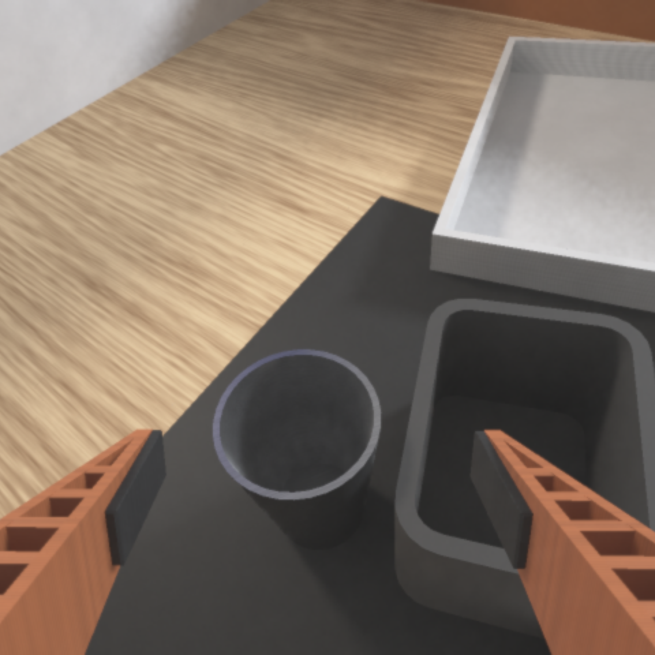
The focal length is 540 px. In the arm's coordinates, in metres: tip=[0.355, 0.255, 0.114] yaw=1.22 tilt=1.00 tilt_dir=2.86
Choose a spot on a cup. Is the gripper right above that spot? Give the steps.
Cup: at (302, 442)
Going straight down, the gripper lands at: (357, 619)
Error right in the picture ≈ -0.026 m
Error up in the picture ≈ 0.085 m
Picture right, in the arm's axes = (cos(yaw), sin(yaw)) = (cos(1.22), sin(1.22)) = (0.344, 0.939)
Picture up, in the arm's axes = (-sin(yaw), cos(yaw)) = (-0.939, 0.344)
Move = error right · picture right + error up · picture up = -0.026 · (0.344, 0.939) + 0.085 · (-0.939, 0.344) = (-0.089, 0.005) m
Target = tip + move = (0.355, 0.255) + (-0.089, 0.005) = (0.266, 0.260) m
Distance to move = √((-0.089)² + 0.005²) = 0.089 m
Lined up (within 0.02 m)? 0.089 ≥ 0.02, so no
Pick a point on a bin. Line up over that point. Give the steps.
Bin: at (543, 403)
Going straight down, the gripper lands at: (357, 619)
Error right in the picture ≈ 0.117 m
Error up in the picture ≈ 0.113 m
Picture right, in the arm's axes = (cos(yaw), sin(yaw)) = (cos(1.22), sin(1.22)) = (0.344, 0.939)
Picture up, in the arm's axes = (-sin(yaw), cos(yaw)) = (-0.939, 0.344)
Move = error right · picture right + error up · picture up = 0.117 · (0.344, 0.939) + 0.113 · (-0.939, 0.344) = (-0.066, 0.149) m
Target = tip + move = (0.355, 0.255) + (-0.066, 0.149) = (0.289, 0.404) m
Distance to move = √((-0.066)² + 0.149²) = 0.163 m
Already lined up (within 0.02 m)? 0.163 ≥ 0.02, so no
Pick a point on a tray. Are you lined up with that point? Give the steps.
Tray: at (607, 178)
Going straight down, the gripper lands at: (357, 619)
Error right in the picture ≈ 0.226 m
Error up in the picture ≈ 0.332 m
Picture right, in the arm's axes = (cos(yaw), sin(yaw)) = (cos(1.22), sin(1.22)) = (0.344, 0.939)
Picture up, in the arm's axes = (-sin(yaw), cos(yaw)) = (-0.939, 0.344)
Move = error right · picture right + error up · picture up = 0.226 · (0.344, 0.939) + 0.332 · (-0.939, 0.344) = (-0.234, 0.326) m
Target = tip + move = (0.355, 0.255) + (-0.234, 0.326) = (0.121, 0.581) m
Distance to move = √((-0.234)² + 0.326²) = 0.401 m
Lined up (within 0.02 m)? 0.401 ≥ 0.02, so no
